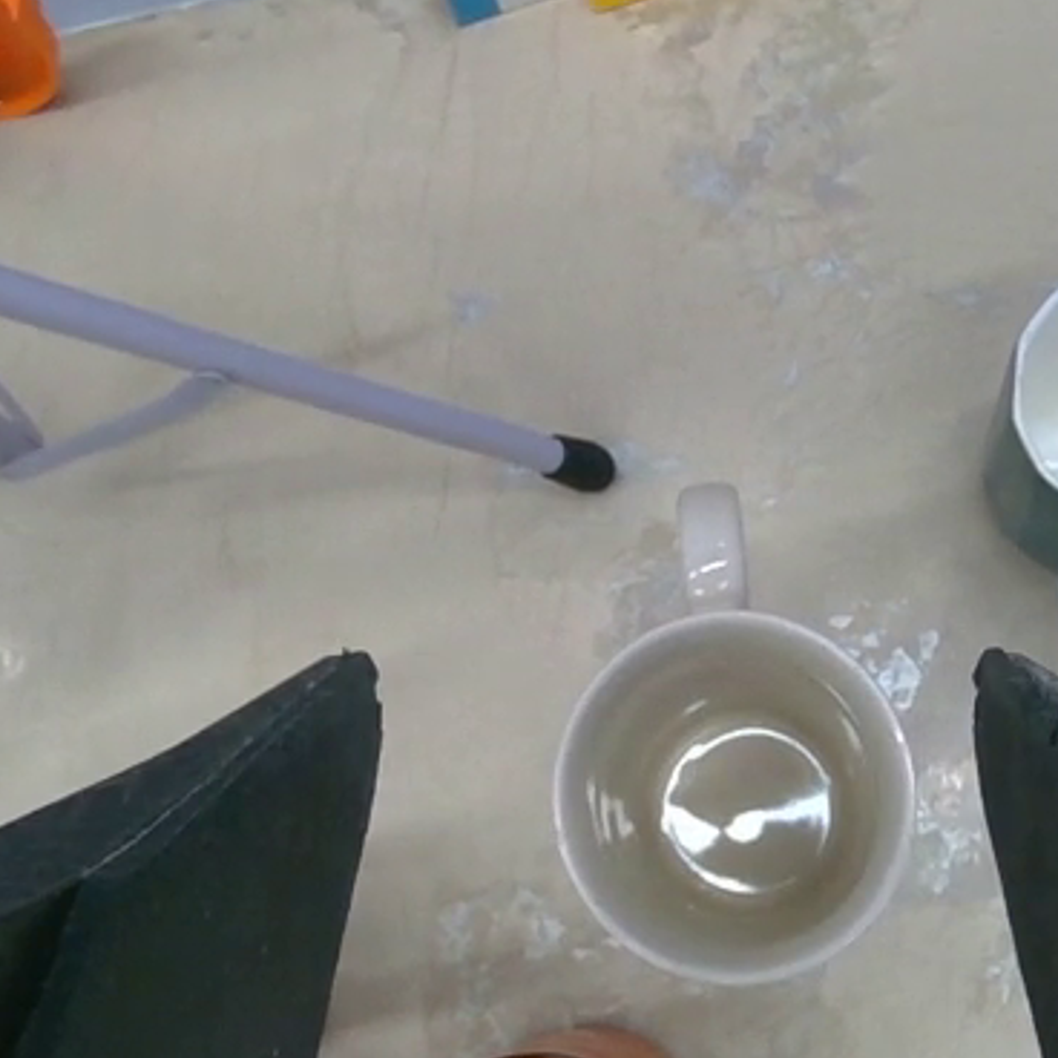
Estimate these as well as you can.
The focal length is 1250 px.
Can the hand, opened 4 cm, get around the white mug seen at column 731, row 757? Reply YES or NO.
NO
